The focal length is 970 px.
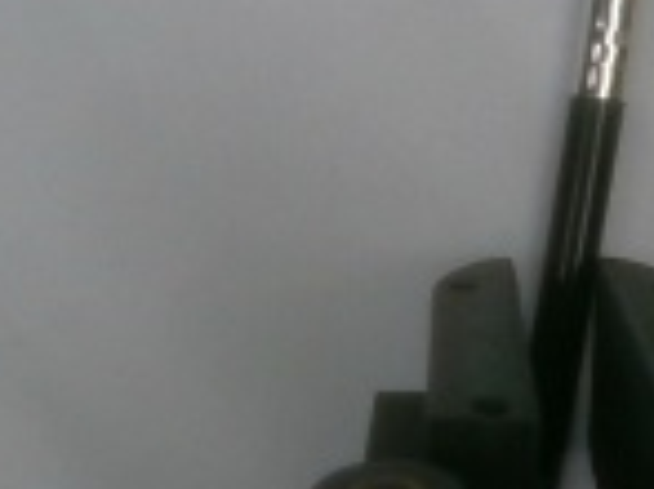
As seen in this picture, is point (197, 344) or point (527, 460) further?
point (197, 344)

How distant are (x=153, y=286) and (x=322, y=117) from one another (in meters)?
0.03

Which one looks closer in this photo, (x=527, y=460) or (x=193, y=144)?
(x=527, y=460)

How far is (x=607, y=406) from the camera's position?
0.285 ft

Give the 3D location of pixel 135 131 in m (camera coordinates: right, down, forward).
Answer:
(-0.022, -0.013, 0.117)

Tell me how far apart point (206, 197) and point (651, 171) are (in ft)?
0.17

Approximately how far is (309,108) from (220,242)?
0.02 metres

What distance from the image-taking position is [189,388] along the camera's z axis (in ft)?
0.39

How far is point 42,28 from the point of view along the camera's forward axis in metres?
0.12

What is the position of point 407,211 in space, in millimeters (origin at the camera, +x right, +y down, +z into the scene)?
(10, -4, 113)

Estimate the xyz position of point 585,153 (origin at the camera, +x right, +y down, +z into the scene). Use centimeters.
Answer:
(2.9, -1.0, 10.7)

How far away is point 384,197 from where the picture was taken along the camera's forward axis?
114 mm

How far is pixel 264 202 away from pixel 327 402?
0.03 m

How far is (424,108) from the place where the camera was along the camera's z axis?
0.369ft

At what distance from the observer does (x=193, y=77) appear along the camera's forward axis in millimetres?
115

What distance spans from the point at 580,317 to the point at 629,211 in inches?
0.76

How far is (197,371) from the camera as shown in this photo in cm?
11.8

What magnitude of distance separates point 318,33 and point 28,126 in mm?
35

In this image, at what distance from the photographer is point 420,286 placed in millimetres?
114

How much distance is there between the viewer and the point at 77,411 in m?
0.12

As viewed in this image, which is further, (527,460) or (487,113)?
(487,113)
